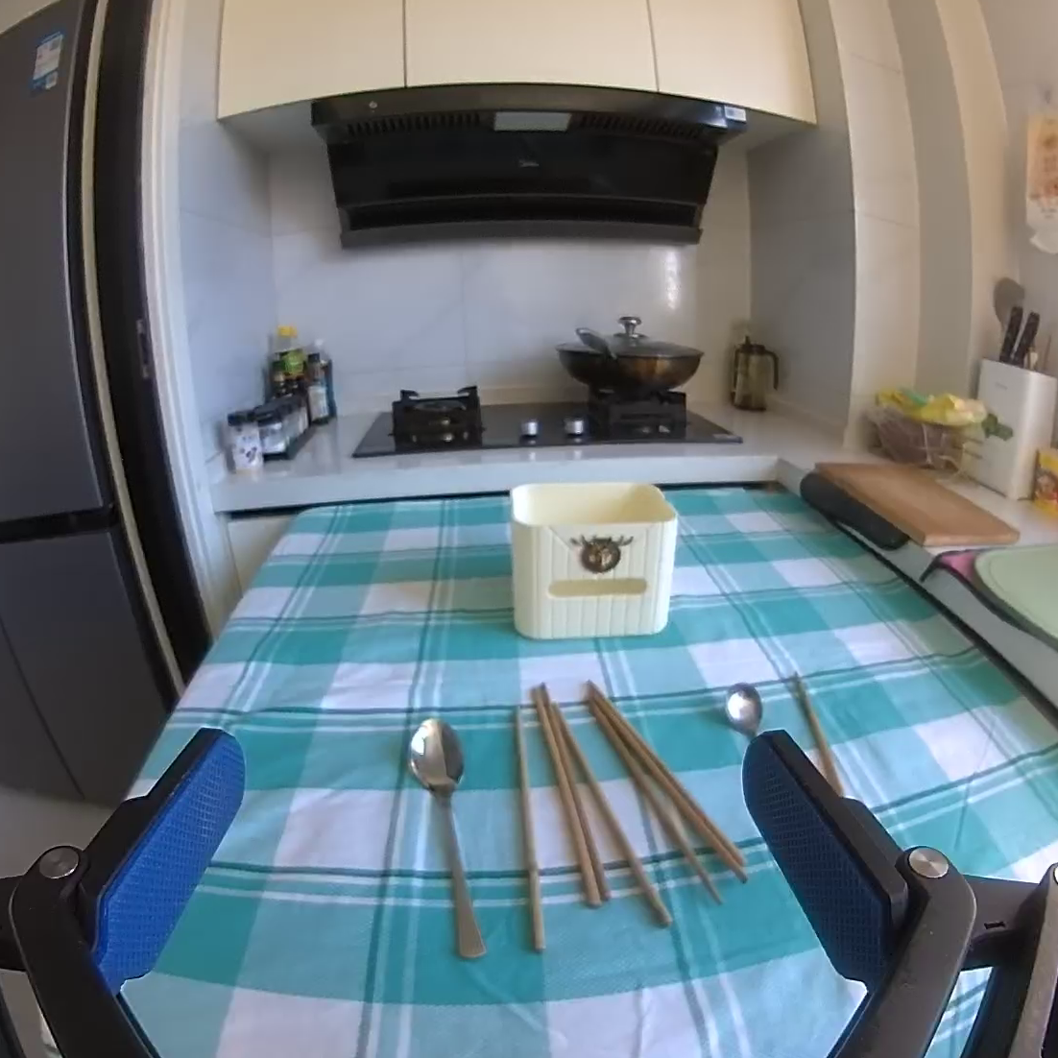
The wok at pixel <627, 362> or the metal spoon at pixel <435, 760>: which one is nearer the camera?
the metal spoon
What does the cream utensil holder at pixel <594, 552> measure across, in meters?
0.158m
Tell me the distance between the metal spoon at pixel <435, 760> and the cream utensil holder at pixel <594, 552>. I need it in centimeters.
24.9cm
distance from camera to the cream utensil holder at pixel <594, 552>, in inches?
22.0in
